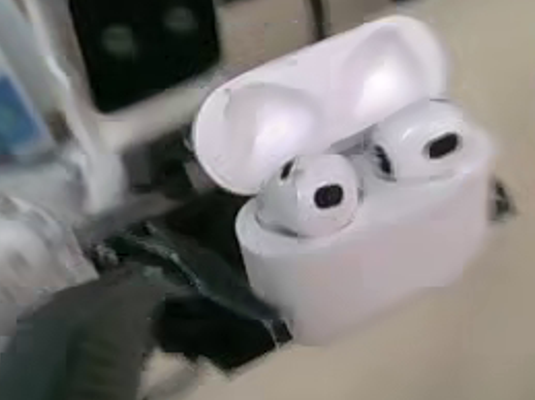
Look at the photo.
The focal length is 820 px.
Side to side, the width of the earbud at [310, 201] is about 19 mm.
